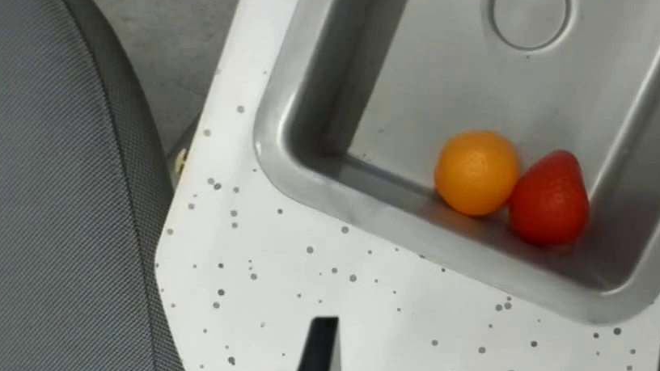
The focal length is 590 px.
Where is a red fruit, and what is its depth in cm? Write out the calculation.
Pixel: (549, 198)
Edges: (541, 158), (553, 248)
Apparent span = √((553 - 541)² + (248 - 158)²) = 91 px
Actual span ≈ 4.1 cm
Depth = focal length × actual span / apparent span = 590 × 4.1 / 91 = 26.6 cm
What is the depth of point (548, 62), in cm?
28.2
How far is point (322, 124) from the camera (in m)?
0.28
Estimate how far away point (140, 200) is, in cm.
37.1
